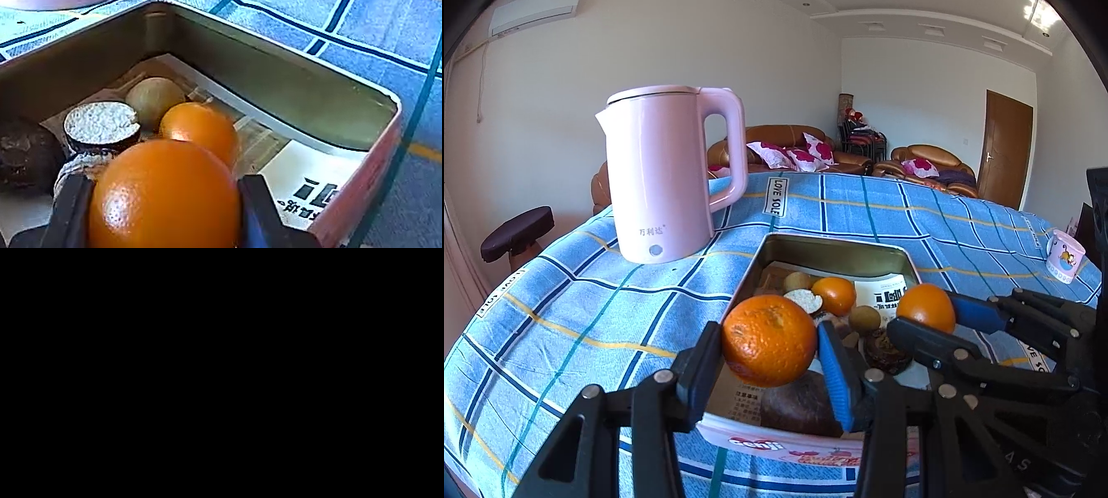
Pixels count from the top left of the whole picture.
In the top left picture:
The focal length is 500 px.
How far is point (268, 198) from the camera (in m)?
0.106
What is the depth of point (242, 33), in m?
0.249
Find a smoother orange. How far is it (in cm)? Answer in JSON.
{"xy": [165, 219], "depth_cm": 10.2}
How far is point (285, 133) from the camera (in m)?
0.246
